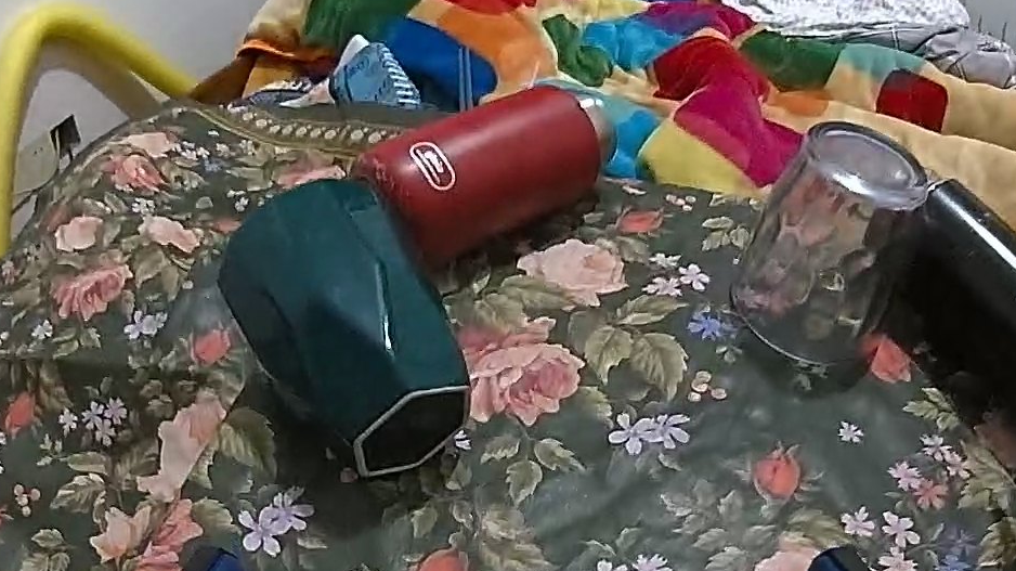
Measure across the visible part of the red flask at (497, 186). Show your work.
Real size ≈ 5.9 cm
Endpoints: (463, 112), (518, 230)
Size in the image = sqrt((518 - 463)^2 + (230 - 112)^2) = 130 px
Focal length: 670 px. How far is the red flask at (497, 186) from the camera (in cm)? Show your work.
Distance from the camera = focal length * real size / size in the image = 670 * 5.9 / 130 = 30.4 cm
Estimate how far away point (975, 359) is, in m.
0.254
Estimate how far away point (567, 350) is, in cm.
27.1
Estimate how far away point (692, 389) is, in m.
0.256
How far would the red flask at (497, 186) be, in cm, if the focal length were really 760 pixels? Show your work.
Distance from the camera = focal length * real size / size in the image = 760 * 5.9 / 130 = 34.5 cm
